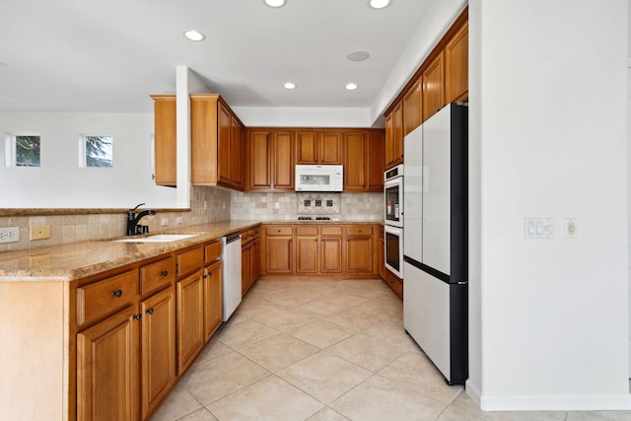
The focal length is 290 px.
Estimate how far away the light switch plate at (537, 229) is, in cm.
157.2
